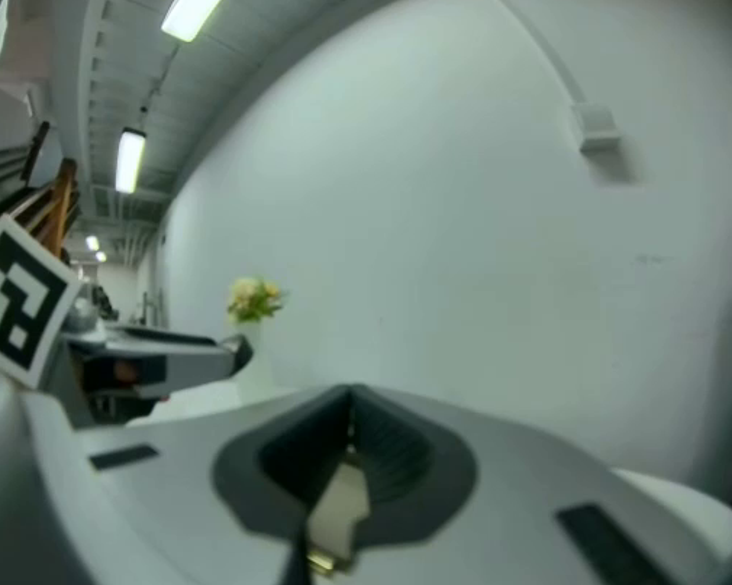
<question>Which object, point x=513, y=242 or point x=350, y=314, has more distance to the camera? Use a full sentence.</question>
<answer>Between point x=513, y=242 and point x=350, y=314, the one lying at greater depth is point x=350, y=314.</answer>
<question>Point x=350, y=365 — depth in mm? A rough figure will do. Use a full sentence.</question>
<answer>The range from the camera to point x=350, y=365 is 585 millimetres.</answer>
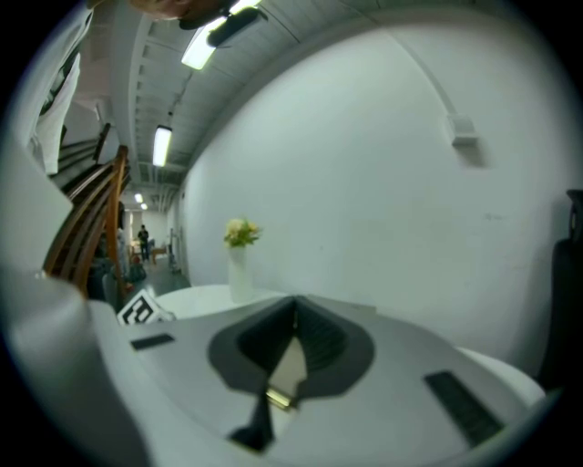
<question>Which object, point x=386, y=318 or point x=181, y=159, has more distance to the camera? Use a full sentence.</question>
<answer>Between point x=386, y=318 and point x=181, y=159, the one lying at greater depth is point x=181, y=159.</answer>
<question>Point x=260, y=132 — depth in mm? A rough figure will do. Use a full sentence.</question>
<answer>The range from the camera to point x=260, y=132 is 771 millimetres.</answer>
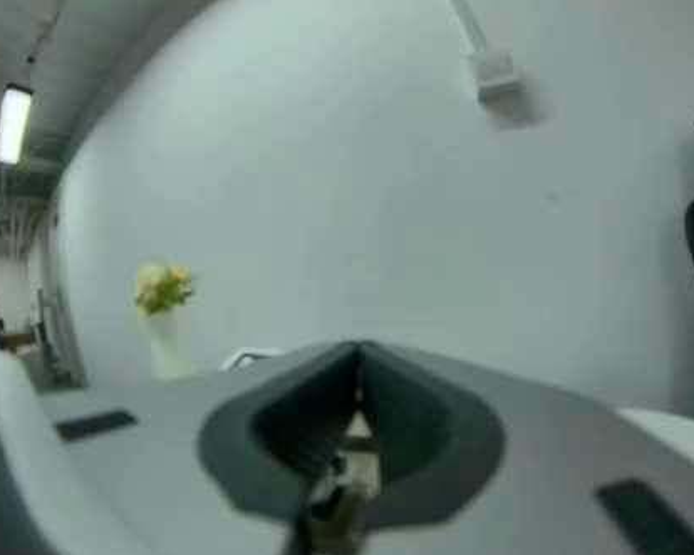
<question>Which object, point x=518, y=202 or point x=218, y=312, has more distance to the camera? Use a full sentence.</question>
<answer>Between point x=518, y=202 and point x=218, y=312, the one lying at greater depth is point x=218, y=312.</answer>
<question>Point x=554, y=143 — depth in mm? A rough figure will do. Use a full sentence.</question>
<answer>The range from the camera to point x=554, y=143 is 342 millimetres.</answer>
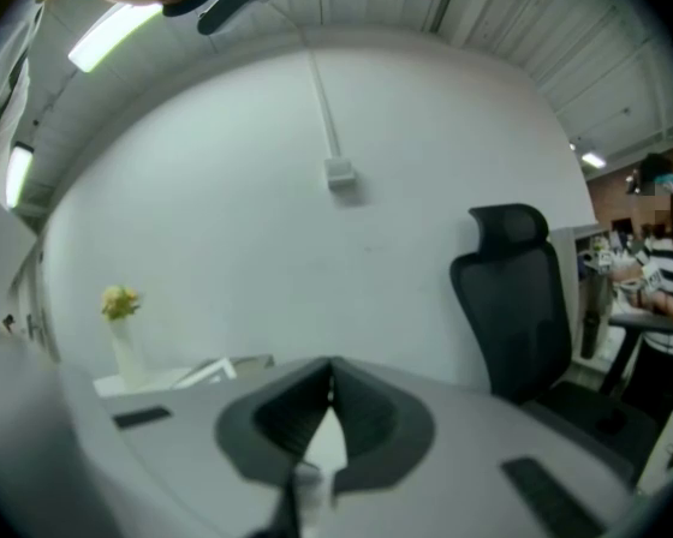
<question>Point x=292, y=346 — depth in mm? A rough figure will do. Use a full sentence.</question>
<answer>The range from the camera to point x=292, y=346 is 546 millimetres.</answer>
